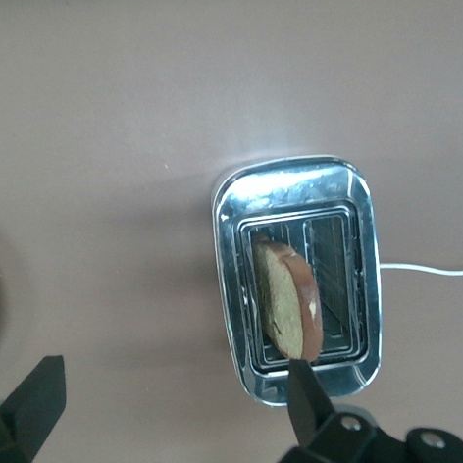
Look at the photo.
**On which side, left or right, of the fingers is the toaster at pixel (232, 285)?
(a) left
(b) right**
b

**Question for the scene: gripper goes 0.091 m ahead in its facing direction — is the toaster at pixel (232, 285) still beyond it?
(a) No
(b) Yes**
b

